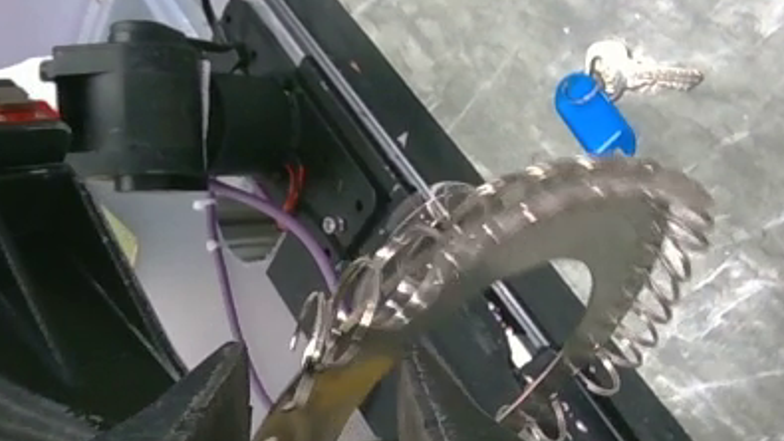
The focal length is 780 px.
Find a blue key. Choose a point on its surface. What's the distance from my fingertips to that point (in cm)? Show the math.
Where the fingertips would meet: at (320, 361), depth ≈ 14.9 cm
Blue key: at (596, 120), depth ≈ 34.4 cm
Forward = object depth - fingertip depth = 34.4 - 14.9 = 19.5 cm
Right of the fingertips ≈ 11.5 cm
Down from the fingertips ≈ -8.2 cm
Total distance = √(forward² + right² + down²) = √(19.5² + 11.5² + (-8.2)²) = 24.1 cm
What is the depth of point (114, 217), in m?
0.689
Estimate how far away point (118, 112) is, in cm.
39.3
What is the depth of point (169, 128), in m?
0.401
